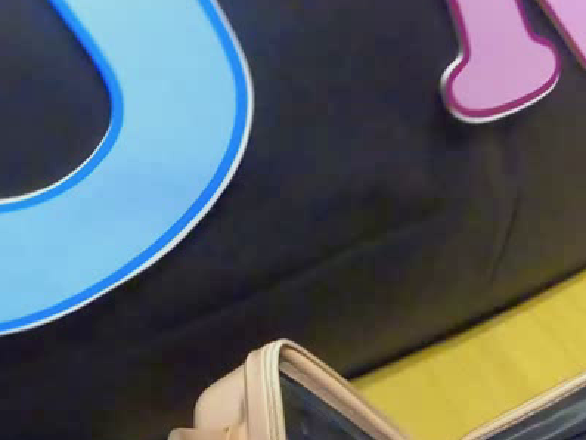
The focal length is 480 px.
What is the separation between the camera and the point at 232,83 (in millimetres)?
276

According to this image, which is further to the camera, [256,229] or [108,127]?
[256,229]

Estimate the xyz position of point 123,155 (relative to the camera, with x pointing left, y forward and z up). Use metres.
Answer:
(0.102, 0.278, 0.048)

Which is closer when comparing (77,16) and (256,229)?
(77,16)

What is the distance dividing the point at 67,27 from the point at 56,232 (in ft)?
0.50

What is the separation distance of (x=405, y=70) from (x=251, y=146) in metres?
0.12

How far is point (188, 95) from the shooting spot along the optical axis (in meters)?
0.27

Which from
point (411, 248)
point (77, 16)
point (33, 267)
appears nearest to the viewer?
point (77, 16)

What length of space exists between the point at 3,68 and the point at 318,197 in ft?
0.76

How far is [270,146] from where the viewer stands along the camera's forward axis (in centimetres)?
30.8

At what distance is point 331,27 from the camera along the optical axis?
0.28 m

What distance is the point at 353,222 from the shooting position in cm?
36.7

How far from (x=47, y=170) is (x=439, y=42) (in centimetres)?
27.6

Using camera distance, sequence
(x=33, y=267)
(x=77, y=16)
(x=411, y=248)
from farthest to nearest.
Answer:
(x=411, y=248) > (x=33, y=267) > (x=77, y=16)

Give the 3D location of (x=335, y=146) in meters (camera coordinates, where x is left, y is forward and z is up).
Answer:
(-0.030, 0.324, 0.058)

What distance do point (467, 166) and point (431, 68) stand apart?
0.331 ft

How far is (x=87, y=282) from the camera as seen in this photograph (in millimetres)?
315

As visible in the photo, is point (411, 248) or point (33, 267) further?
point (411, 248)

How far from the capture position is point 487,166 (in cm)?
37.7

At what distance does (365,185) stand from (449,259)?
126 millimetres

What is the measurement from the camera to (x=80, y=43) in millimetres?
235

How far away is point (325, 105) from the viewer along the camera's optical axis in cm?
30.4

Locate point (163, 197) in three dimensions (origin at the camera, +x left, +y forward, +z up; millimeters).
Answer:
(83, 300, 19)
